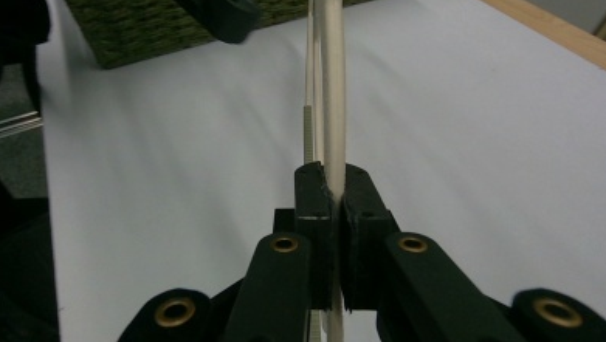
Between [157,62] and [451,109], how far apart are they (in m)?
0.28

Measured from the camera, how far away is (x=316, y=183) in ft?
0.31

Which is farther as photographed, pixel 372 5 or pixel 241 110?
pixel 372 5

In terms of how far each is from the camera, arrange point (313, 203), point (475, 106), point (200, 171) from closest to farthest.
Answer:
1. point (313, 203)
2. point (200, 171)
3. point (475, 106)

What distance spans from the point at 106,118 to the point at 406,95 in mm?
267

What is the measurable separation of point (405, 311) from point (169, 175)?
0.23 metres

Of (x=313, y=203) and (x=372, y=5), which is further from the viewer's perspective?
(x=372, y=5)

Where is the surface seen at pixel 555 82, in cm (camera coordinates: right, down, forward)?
(24.1, -8.4, 32.1)

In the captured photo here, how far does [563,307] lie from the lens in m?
0.06

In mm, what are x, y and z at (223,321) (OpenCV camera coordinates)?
(-14, 27, 61)

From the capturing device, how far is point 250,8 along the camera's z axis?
13.7 cm

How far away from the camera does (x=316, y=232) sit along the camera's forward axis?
77 mm

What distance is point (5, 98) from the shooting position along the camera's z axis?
53.45 inches

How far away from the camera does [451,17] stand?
15.52 inches

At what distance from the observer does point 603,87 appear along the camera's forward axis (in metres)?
0.32

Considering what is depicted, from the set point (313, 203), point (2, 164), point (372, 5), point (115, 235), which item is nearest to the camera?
point (313, 203)

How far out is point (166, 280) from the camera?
20.3 cm

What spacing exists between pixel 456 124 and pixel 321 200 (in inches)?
9.51

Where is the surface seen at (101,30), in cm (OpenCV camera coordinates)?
(-18.3, -12.8, 30.2)

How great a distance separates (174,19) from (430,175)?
10.82 inches

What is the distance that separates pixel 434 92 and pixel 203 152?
0.701ft

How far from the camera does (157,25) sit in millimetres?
319

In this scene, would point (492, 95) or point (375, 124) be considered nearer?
point (375, 124)
